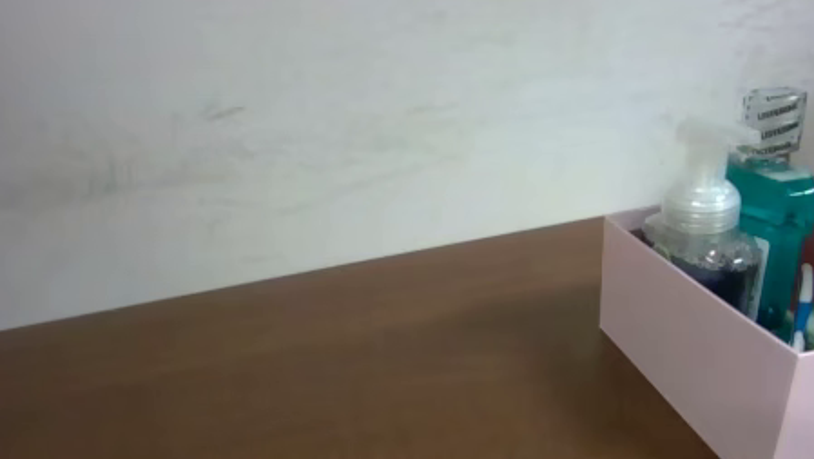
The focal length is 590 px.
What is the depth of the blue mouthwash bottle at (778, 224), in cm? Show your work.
True size ≈ 13.0 cm
Edge pixels: (760, 89), (789, 305)
Size in the image = √((789 - 760)² + (305 - 89)²) = 218 px
Distance = focal length × true size / size in the image = 590 × 13.0 / 218 = 35.2 cm
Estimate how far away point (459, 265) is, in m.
0.590
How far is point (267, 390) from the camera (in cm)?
43.6
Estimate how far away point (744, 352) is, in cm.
29.3
